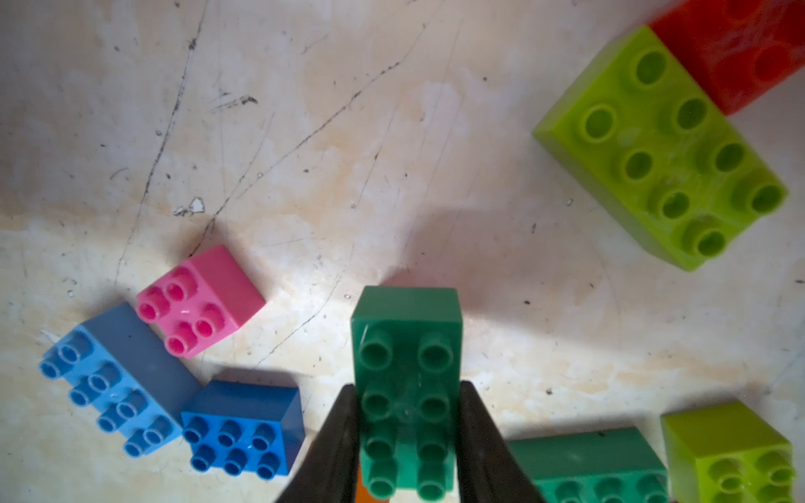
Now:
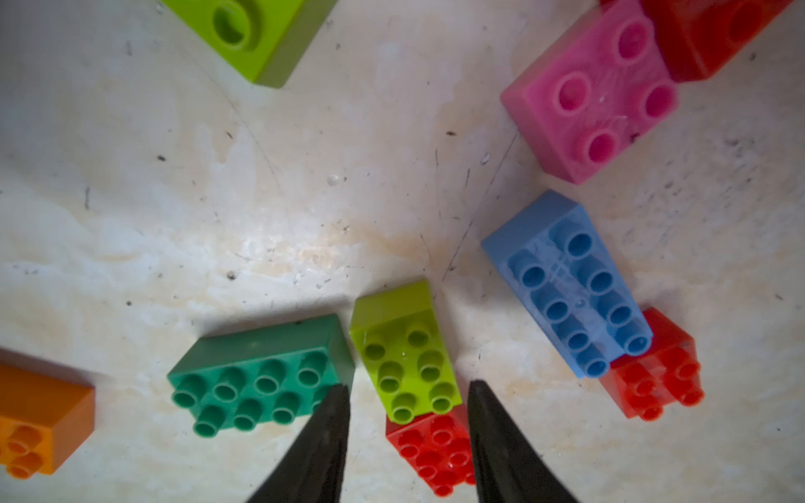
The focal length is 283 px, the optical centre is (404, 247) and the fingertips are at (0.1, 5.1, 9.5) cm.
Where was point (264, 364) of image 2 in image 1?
[601, 481]
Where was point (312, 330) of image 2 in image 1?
[624, 445]
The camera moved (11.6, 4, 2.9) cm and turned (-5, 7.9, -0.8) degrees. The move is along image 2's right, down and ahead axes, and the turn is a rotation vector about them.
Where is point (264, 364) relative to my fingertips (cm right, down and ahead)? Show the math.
Same point in image 1: (601, 481)
Lens distortion: small
Corrected for the turn = (601, 481) rotated by (5, -7.9, 0.8) degrees = (536, 429)
Parallax in x = 536 − 264 = 272 px
Pixels from centre = 536 − 404 = 132 px
Depth = (focal length × move right − pixels from centre × move ahead) ÷ parallax = (283 × 11.6 − 132 × 2.9) ÷ 272 = (3282.8 − 382.8) ÷ 272 = 2900 ÷ 272 = 10.7 cm
Right of the camera ≈ -5.3 cm
Down from the camera ≈ 4.1 cm
From the fingertips = (right, down, depth) − fingertips = (-5.3, 4.1, 10.7) − (0.1, 5.1, 9.5) = (-5.4, -1.0, 1.2) cm
Would closing now pinch that exact spot? no
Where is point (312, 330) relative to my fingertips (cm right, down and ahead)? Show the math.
Same point in image 1: (624, 445)
Lens distortion: small
Corrected for the turn = (624, 445) rotated by (5, -7.9, 0.8) degrees = (556, 398)
Parallax in x = 556 − 312 = 244 px
Pixels from centre = 556 − 404 = 152 px
Depth = (focal length × move right − pixels from centre × move ahead) ÷ parallax = (283 × 11.6 − 152 × 2.9) ÷ 244 = (3282.8 − 440.8) ÷ 244 = 2842 ÷ 244 = 11.6 cm
Right of the camera ≈ -3.8 cm
Down from the camera ≈ 3.2 cm
From the fingertips = (right, down, depth) − fingertips = (-3.8, 3.2, 11.6) − (0.1, 5.1, 9.5) = (-3.9, -1.9, 2.1) cm
Would closing now pinch that exact spot? no
